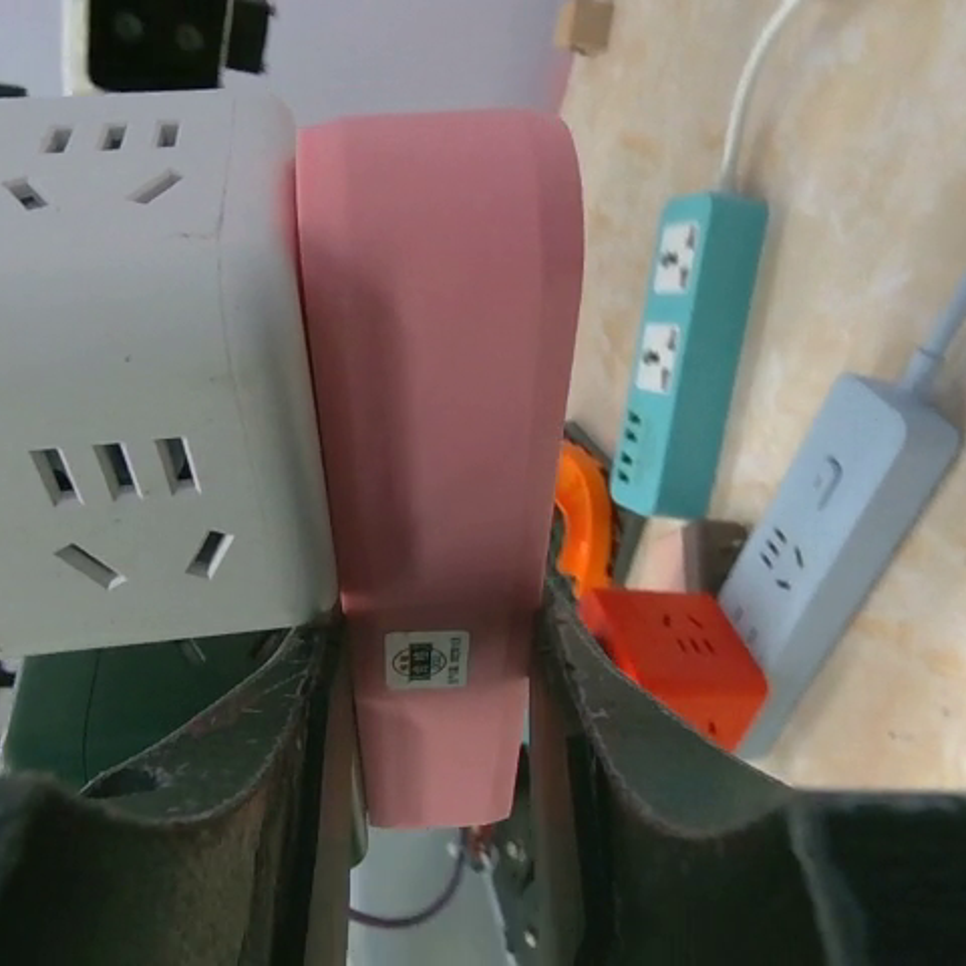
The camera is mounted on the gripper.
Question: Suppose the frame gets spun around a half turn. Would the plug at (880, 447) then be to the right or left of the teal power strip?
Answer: Left

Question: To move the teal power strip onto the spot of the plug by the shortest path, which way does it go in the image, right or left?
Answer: Right

